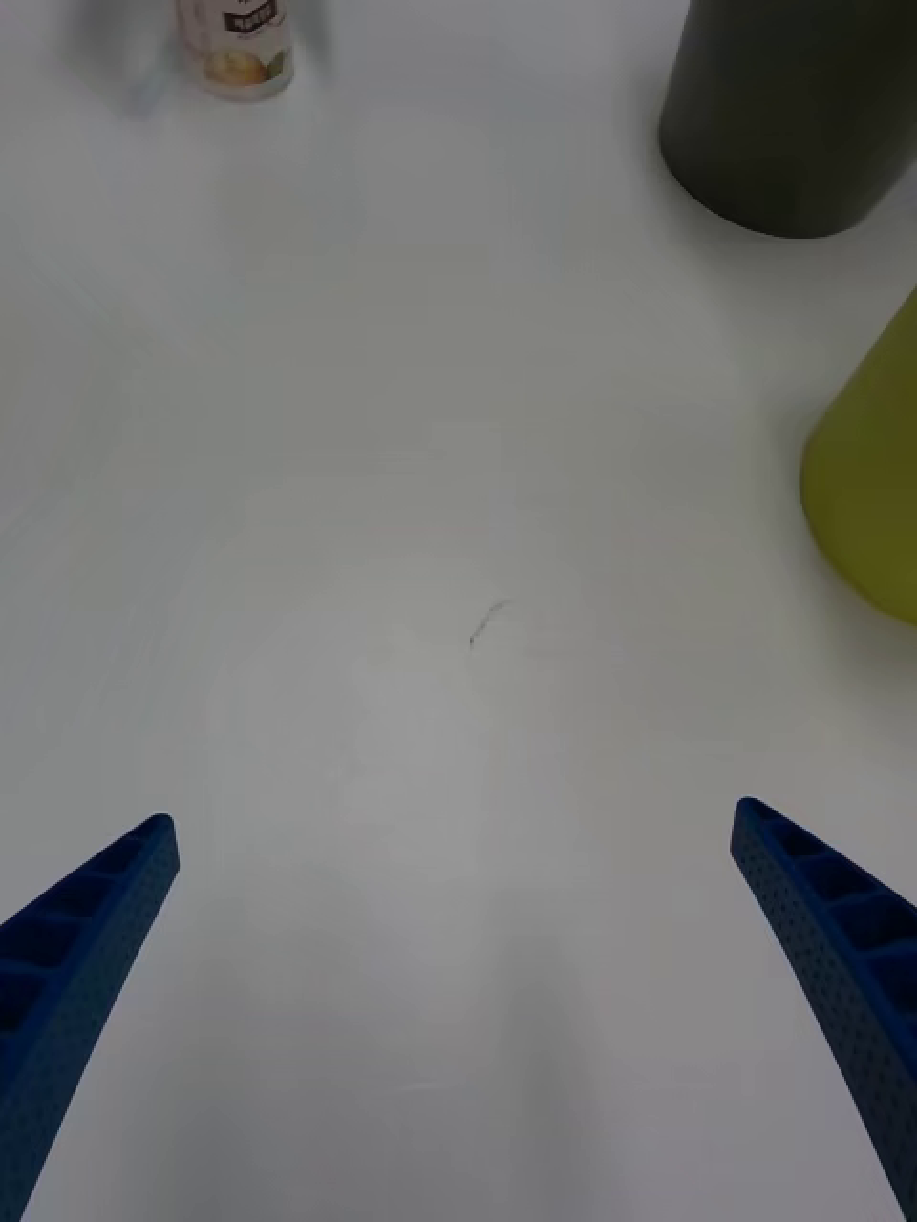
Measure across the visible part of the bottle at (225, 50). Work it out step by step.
Physical size ~ 6.2 cm
Endpoints: (186, 50), (291, 50)
Apparent size = 291 - 186 = 105 px
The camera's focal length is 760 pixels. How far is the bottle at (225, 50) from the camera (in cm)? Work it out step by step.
Depth = focal length * physical size / apparent size = 760 * 6.2 / 105 = 44.9 cm
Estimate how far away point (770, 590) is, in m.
0.385
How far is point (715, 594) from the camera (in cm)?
37.9
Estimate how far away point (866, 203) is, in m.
0.477
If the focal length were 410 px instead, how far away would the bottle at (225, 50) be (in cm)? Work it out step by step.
Depth = focal length * physical size / apparent size = 410 * 6.2 / 105 = 24.2 cm
